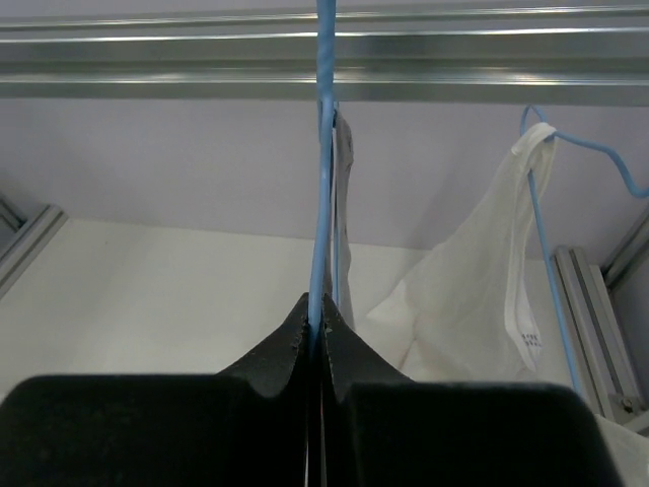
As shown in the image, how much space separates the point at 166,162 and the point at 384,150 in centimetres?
36.5

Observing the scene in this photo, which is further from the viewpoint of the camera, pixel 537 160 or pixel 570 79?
pixel 537 160

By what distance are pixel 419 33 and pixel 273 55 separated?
0.197 feet

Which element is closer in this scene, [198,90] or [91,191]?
[198,90]

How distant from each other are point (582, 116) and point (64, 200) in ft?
2.99

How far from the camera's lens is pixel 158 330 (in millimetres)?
660

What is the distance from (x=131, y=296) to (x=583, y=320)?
739 mm

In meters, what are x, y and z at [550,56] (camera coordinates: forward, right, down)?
(0.145, 0.083, -0.070)

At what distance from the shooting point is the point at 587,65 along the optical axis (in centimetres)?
14.5

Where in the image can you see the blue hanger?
[325,152]

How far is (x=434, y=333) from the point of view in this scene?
529mm

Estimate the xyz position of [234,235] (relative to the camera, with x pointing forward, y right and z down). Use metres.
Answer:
(0.785, -0.177, -0.022)

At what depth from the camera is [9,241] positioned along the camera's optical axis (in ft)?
2.57

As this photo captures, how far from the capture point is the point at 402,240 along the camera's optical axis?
28.29 inches

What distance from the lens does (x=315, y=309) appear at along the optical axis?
0.419 feet

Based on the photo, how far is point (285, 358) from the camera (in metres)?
0.09

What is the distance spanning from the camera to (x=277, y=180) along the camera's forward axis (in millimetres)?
656

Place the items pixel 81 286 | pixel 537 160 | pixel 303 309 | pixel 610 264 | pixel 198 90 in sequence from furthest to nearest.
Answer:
pixel 81 286
pixel 610 264
pixel 537 160
pixel 198 90
pixel 303 309
